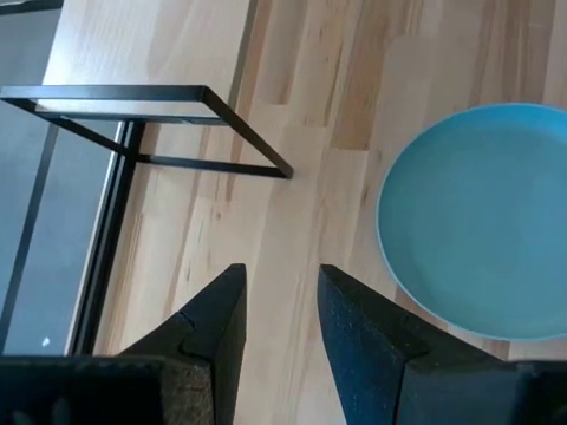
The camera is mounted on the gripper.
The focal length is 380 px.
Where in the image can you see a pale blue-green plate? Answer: <510, 224>
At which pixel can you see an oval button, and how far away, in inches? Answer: This image doesn't seem to have an oval button in it.
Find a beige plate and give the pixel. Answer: This image doesn't seem to have a beige plate in it.
